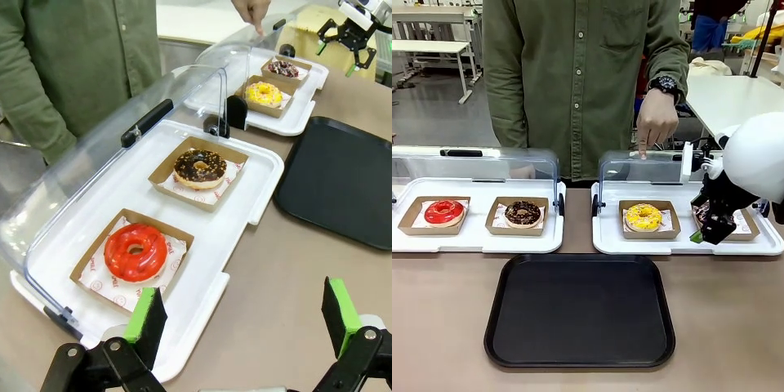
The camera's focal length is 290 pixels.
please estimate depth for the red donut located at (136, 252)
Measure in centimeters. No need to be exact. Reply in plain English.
Close to 42 centimetres.

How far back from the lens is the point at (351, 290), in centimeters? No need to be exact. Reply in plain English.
39 centimetres from the camera.

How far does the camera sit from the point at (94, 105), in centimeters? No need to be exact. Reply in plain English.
Its depth is about 60 centimetres.

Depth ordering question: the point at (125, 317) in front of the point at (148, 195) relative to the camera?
yes

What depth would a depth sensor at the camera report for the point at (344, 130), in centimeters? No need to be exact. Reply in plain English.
It's 65 centimetres away.

